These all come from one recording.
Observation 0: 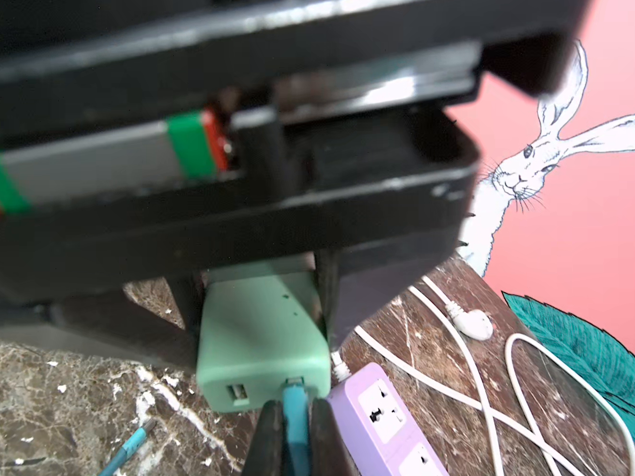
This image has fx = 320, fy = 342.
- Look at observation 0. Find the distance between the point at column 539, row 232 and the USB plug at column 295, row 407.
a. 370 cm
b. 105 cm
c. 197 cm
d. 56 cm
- d
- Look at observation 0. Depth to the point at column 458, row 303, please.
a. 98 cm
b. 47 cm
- b
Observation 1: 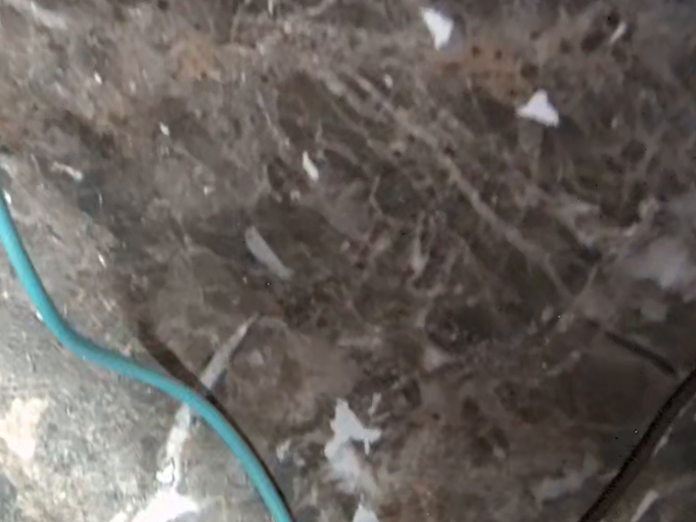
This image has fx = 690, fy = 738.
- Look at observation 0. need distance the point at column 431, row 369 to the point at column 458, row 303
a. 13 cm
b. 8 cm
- a
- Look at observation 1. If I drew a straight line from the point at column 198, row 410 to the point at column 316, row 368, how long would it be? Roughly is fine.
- 3 cm.
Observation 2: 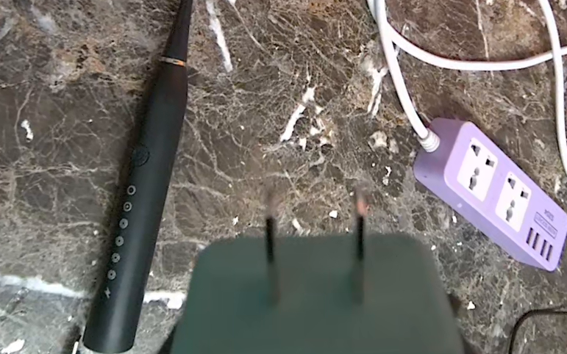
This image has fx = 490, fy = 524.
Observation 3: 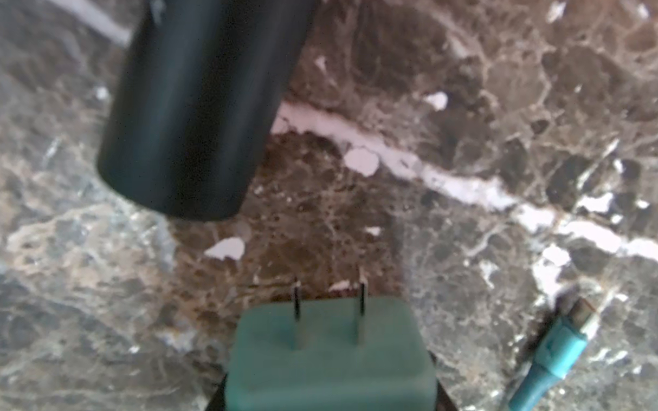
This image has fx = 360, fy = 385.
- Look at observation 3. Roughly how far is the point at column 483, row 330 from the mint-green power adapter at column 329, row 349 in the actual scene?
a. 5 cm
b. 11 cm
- a
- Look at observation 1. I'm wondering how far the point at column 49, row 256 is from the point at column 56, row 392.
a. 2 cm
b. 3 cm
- b
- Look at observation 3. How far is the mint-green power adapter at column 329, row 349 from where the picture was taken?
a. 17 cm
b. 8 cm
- b
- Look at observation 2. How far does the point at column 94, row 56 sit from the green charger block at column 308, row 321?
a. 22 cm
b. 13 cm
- a
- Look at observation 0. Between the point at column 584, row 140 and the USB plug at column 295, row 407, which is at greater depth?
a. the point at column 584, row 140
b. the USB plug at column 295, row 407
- a
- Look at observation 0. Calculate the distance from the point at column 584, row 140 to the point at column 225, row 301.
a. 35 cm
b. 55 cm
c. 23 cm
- b
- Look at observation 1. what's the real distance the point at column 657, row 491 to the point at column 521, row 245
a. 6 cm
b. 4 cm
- a
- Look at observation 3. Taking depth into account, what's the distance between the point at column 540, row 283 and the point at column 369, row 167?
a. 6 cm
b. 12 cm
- a
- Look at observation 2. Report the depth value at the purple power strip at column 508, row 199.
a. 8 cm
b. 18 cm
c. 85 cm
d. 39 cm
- d
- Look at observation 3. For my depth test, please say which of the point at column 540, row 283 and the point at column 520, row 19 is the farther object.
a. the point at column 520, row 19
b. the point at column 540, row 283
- b
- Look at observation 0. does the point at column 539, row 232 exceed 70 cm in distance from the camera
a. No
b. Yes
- a
